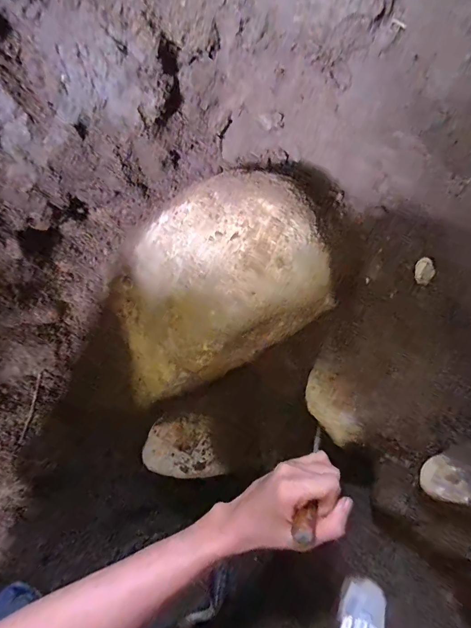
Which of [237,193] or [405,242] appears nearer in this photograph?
[237,193]

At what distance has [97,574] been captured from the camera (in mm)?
326

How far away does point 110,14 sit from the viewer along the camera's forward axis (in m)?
0.341

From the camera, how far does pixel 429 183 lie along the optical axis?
39.7 centimetres

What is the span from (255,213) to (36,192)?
26.6 cm

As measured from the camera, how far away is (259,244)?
361mm

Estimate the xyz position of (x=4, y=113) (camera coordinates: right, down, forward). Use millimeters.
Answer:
(-235, -204, 369)

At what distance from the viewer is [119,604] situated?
304mm

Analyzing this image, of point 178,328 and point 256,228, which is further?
point 178,328

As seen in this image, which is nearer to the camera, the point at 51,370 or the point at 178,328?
the point at 178,328

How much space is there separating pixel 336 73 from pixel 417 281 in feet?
0.814

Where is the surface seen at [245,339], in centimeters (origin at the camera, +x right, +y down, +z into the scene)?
(1.2, 3.0, 41.6)

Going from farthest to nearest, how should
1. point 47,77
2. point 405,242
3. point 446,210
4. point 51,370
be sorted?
1. point 51,370
2. point 405,242
3. point 446,210
4. point 47,77

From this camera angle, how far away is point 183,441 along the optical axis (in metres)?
0.475

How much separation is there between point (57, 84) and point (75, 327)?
1.023ft

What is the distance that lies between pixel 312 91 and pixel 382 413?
0.368 meters

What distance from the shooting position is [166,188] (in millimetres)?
501

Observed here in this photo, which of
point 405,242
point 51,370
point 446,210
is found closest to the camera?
point 446,210

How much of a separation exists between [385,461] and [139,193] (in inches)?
18.39

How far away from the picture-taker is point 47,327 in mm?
519

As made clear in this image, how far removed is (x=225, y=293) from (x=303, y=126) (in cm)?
23.3

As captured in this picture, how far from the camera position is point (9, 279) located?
48.6 centimetres

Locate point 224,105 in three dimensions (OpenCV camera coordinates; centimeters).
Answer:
(-1.3, -25.1, 43.2)
